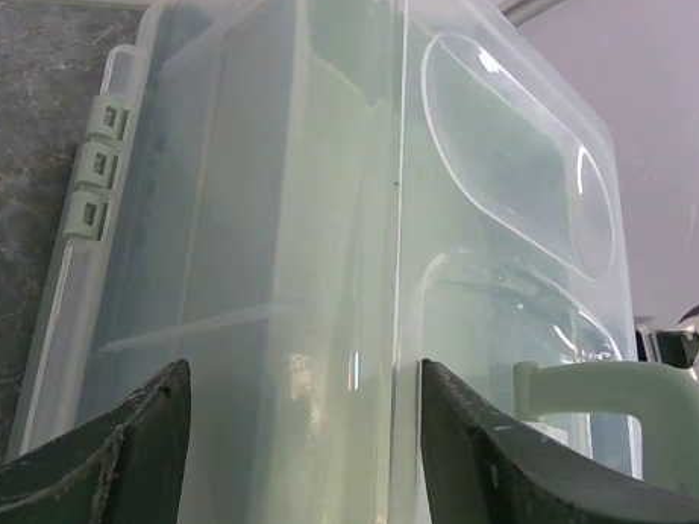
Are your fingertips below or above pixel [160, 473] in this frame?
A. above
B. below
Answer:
A
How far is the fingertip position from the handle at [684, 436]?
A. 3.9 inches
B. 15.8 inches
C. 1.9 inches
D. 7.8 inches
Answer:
A
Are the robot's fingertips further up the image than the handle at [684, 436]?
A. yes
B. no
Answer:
A
